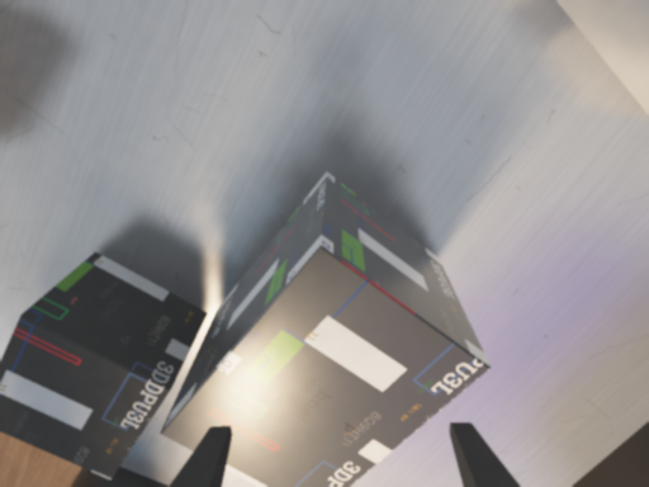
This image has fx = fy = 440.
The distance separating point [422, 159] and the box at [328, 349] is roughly 11.7 centimeters.
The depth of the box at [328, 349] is 16.4 centimeters.
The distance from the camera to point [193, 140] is 23.0 centimeters.
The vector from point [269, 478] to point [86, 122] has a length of 19.4 centimeters.
